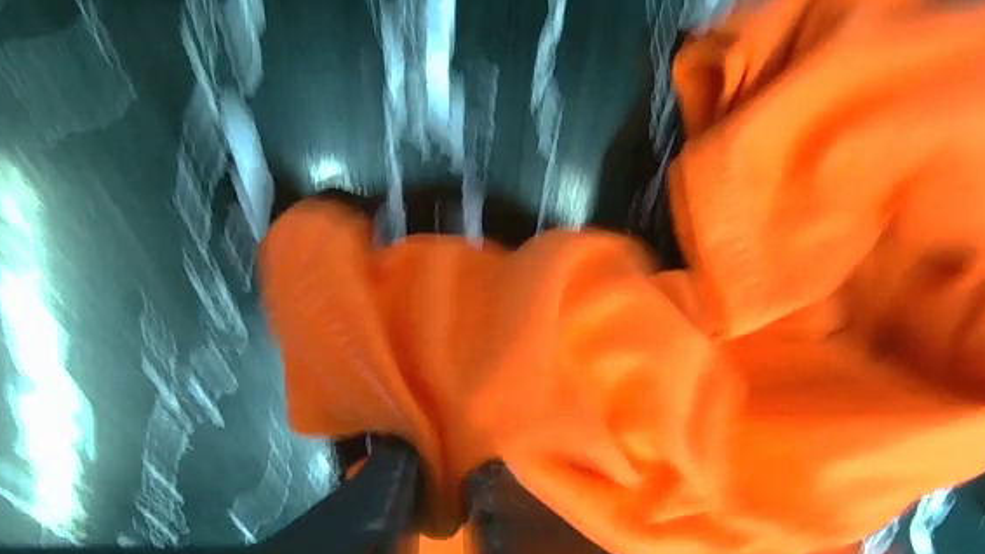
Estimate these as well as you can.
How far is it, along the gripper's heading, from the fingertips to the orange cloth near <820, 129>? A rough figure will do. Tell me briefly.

The orange cloth near <820, 129>: 106 millimetres.

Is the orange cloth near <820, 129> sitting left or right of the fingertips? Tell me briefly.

Right, I think.

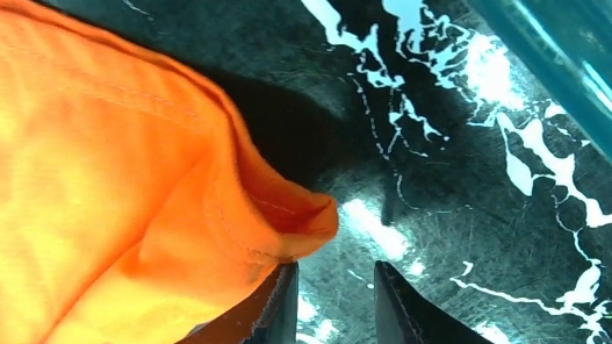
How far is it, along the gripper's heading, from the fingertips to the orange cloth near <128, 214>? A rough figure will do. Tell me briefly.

The orange cloth near <128, 214>: 30 millimetres.

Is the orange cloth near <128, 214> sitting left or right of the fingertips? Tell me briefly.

Left, I think.

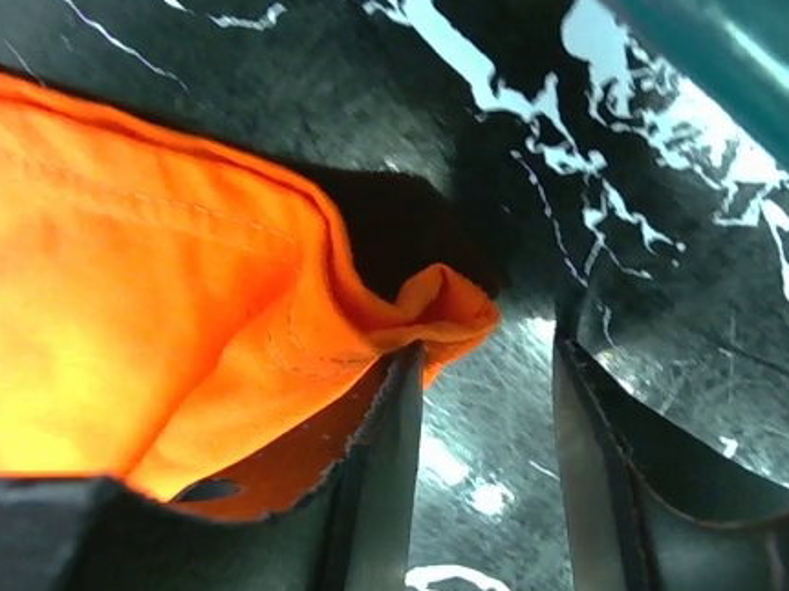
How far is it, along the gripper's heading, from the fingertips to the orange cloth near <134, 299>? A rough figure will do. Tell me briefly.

The orange cloth near <134, 299>: 12 millimetres.

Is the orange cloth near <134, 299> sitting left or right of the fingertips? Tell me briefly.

Left, I think.

